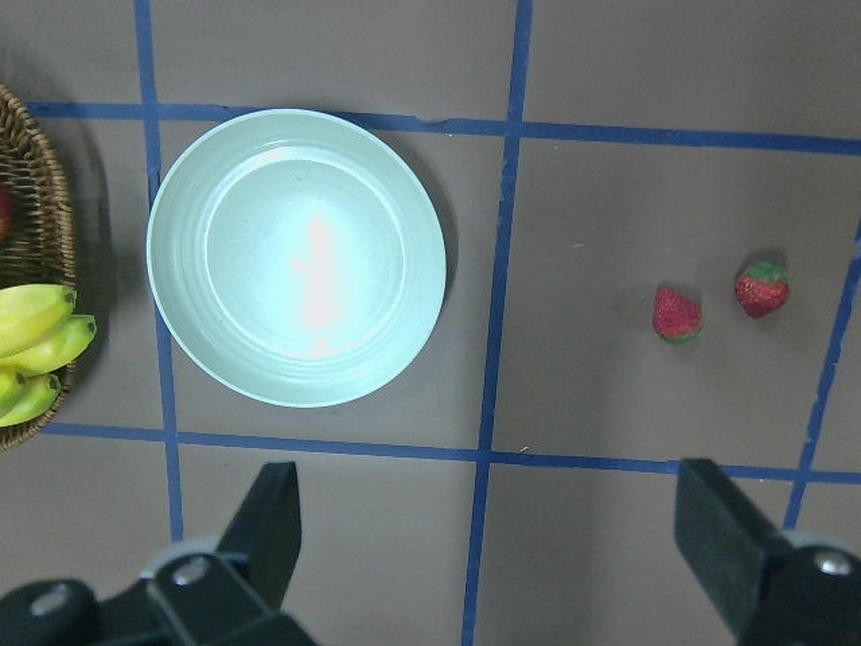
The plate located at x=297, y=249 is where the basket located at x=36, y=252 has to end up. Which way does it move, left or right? Right
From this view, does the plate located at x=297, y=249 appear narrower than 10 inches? Yep
